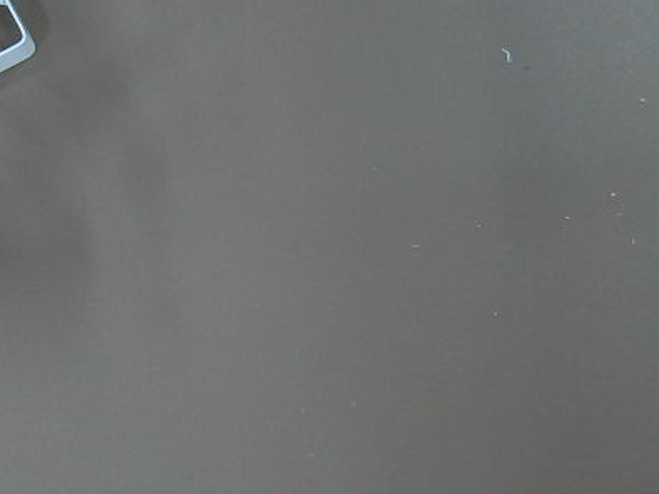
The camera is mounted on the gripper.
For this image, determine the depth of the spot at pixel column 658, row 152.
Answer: The spot at pixel column 658, row 152 sits about 38.9 centimeters away.
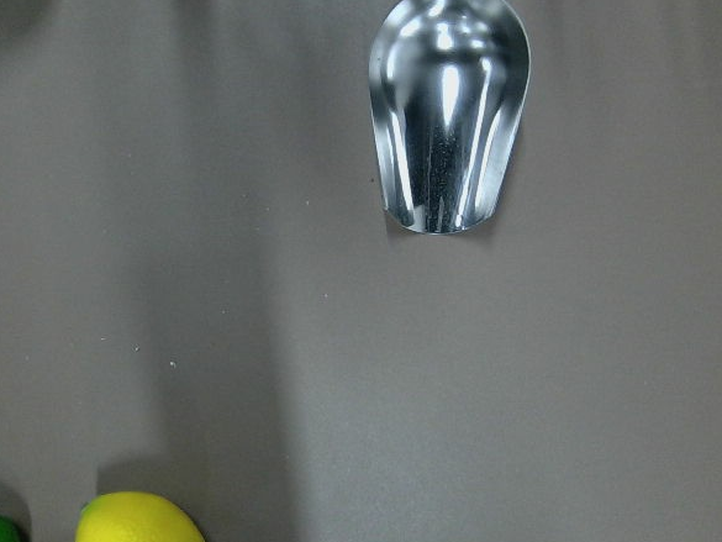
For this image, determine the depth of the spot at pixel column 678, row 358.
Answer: The spot at pixel column 678, row 358 sits about 37.8 centimeters away.
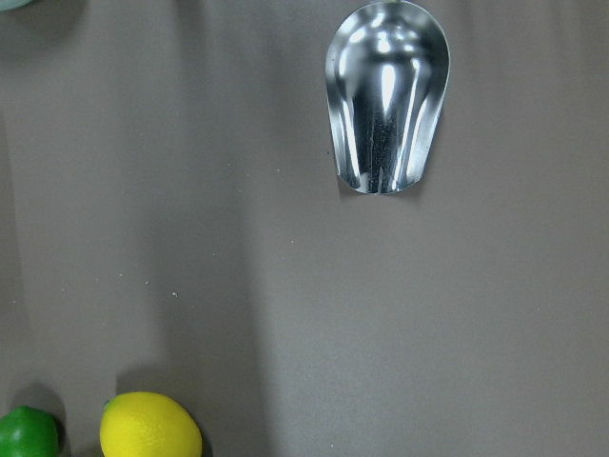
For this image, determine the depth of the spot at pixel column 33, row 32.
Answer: The spot at pixel column 33, row 32 sits about 39.3 centimeters away.
